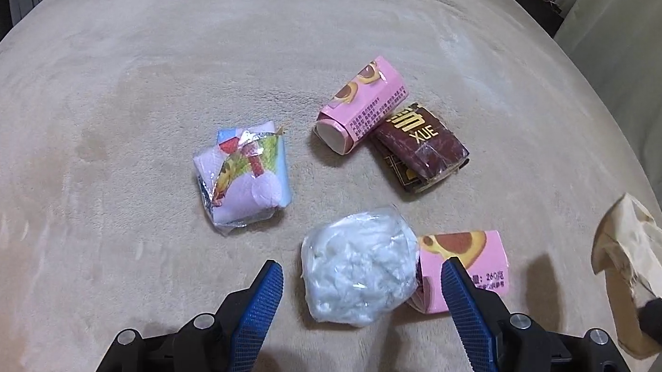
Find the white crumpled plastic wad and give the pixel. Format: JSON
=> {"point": [357, 264]}
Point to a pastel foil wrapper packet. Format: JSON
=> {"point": [243, 175]}
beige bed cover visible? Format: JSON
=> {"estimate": true}
